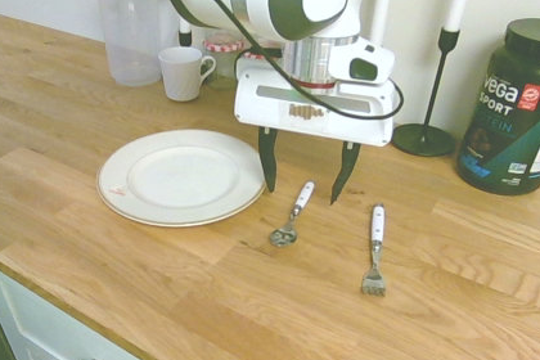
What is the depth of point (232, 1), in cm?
47.7
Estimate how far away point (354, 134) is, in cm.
60.4
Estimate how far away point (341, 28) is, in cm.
53.7
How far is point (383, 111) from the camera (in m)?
0.573
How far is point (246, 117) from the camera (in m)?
0.652
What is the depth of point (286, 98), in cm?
61.8
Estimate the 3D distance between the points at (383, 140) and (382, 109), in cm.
3.9
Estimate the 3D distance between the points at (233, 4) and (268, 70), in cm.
14.0
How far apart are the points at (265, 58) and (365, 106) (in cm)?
13.4
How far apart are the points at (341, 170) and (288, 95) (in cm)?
11.5
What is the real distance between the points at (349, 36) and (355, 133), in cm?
11.2
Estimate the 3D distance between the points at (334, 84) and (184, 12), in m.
0.187
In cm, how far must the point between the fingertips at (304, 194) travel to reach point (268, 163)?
6.6
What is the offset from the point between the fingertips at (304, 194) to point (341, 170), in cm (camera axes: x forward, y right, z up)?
-5.3, 3.9, 2.9
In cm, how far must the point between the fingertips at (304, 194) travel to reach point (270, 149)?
8.0
